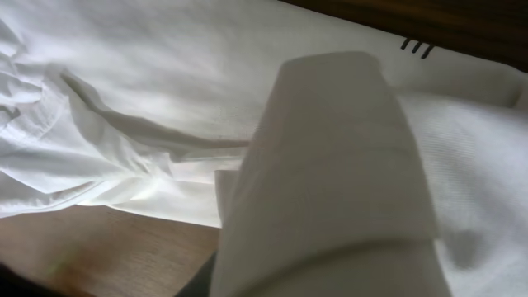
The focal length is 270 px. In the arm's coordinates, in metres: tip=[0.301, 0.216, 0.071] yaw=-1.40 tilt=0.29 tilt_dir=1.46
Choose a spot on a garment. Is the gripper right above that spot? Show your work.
Garment: pixel (148, 74)
Going straight down, the gripper lands at: (298, 159)
Offset right in the picture ≈ -0.098 m
Offset up in the picture ≈ 0.049 m
Picture right, in the arm's axes = (cos(yaw), sin(yaw)) = (cos(-1.40), sin(-1.40)) = (0.170, -0.985)
Picture up, in the arm's axes = (-sin(yaw), cos(yaw)) = (0.985, 0.170)
Move = offset right · picture right + offset up · picture up = -0.098 · (0.170, -0.985) + 0.049 · (0.985, 0.170) = (0.032, 0.105) m
Target = tip + move = (0.301, 0.216) + (0.032, 0.105) = (0.333, 0.321) m
Length of the move = √(0.032² + 0.105²) = 0.110 m
Lined up (within 0.02 m)? 0.110 ≥ 0.02, so no
